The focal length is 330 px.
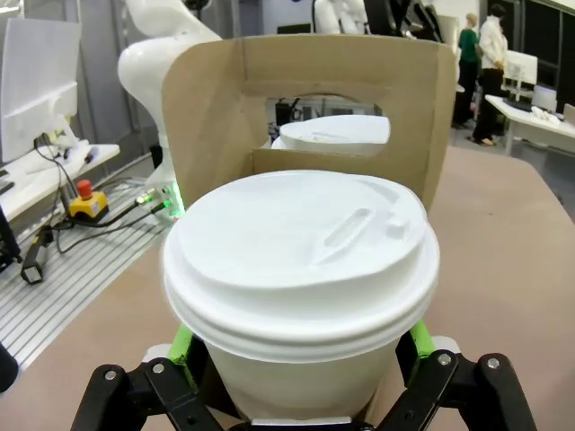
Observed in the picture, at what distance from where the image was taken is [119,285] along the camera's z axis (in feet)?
1.075

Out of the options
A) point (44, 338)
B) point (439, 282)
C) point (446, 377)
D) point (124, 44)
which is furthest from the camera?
point (124, 44)

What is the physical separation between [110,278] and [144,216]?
0.196 metres

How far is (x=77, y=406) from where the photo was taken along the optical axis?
0.195 meters

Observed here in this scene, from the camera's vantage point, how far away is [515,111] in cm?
117.4

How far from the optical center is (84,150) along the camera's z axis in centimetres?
88.3

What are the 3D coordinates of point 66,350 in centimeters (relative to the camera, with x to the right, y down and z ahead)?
(-20.9, 12.2, 24.3)

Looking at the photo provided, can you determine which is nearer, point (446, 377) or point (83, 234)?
point (446, 377)

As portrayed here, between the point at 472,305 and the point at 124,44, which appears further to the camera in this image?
the point at 124,44

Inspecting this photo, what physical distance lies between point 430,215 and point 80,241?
722 millimetres

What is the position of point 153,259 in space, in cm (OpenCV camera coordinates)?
(-15.9, 4.6, 36.7)

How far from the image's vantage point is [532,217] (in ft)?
1.361

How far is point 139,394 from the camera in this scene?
8.6cm

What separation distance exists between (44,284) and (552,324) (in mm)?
817

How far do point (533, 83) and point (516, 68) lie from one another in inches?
15.09

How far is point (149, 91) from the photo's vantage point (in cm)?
55.5

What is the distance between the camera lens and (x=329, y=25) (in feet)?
5.735
